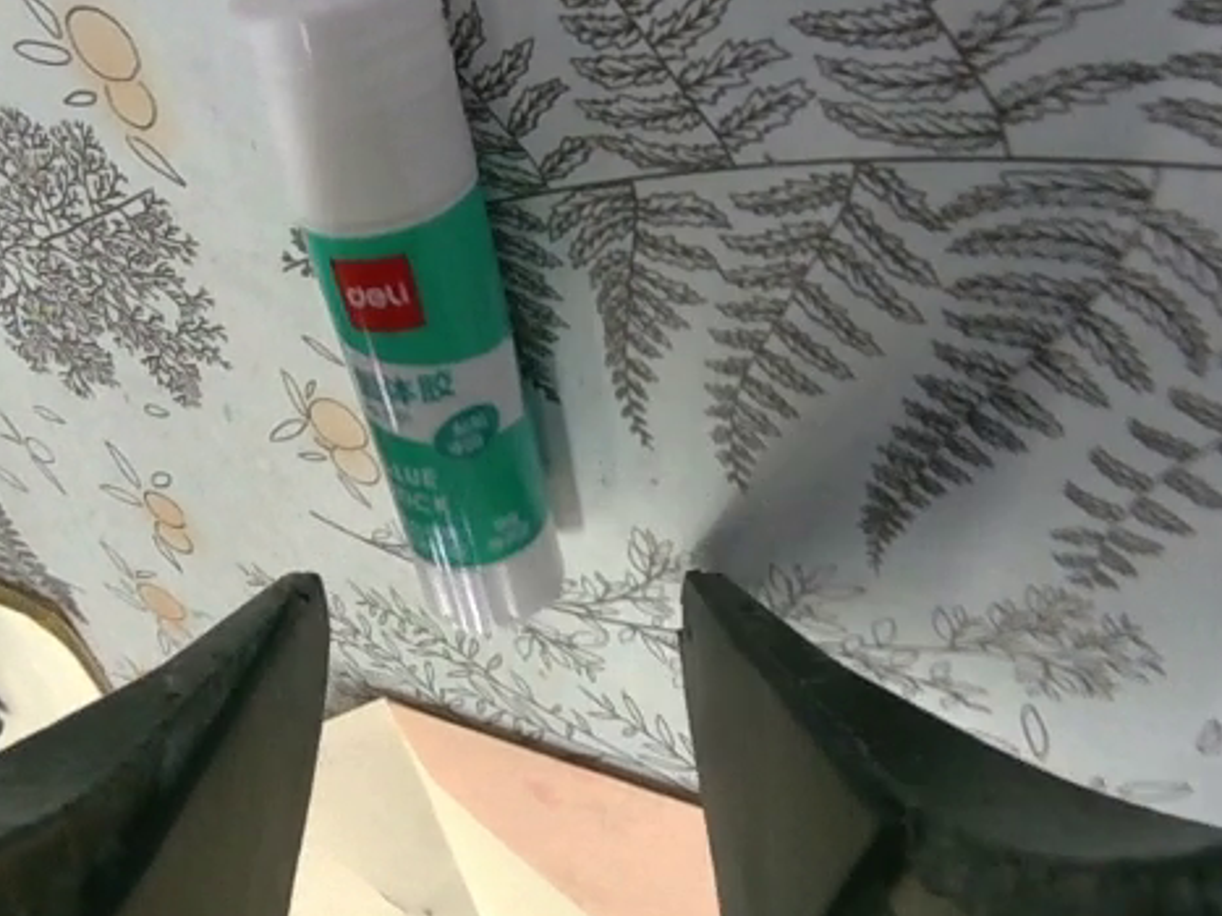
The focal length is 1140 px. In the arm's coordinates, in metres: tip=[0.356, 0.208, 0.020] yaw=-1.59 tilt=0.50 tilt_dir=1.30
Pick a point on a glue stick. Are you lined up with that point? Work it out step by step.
Glue stick: pixel (338, 17)
Where the gripper would land: (501, 589)
Offset right in the image: about -0.015 m
Offset up in the image: about 0.074 m
Image right, in the arm's axes = (cos(yaw), sin(yaw)) = (cos(-1.59), sin(-1.59)) = (-0.019, -1.000)
Image up, in the arm's axes = (-sin(yaw), cos(yaw)) = (1.000, -0.019)
Move = offset right * image right + offset up * image up = -0.015 * (-0.019, -1.000) + 0.074 * (1.000, -0.019) = (0.074, 0.014) m
Goal = tip + move = (0.356, 0.208) + (0.074, 0.014) = (0.430, 0.222) m
Length of the move = sqrt(0.074^2 + 0.014^2) = 0.075 m
Lined up (within 0.02 m)? 0.075 >= 0.02, so no
